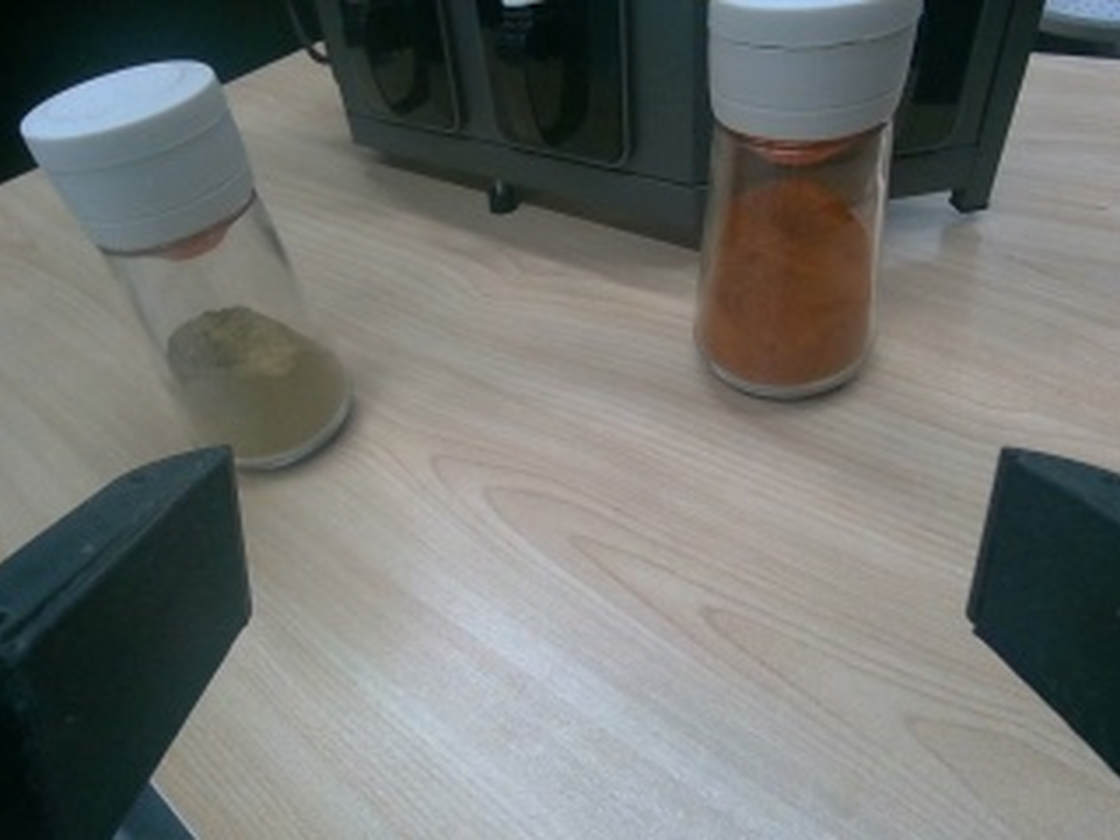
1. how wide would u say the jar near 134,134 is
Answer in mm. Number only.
52
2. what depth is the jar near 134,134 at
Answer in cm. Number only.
21.1
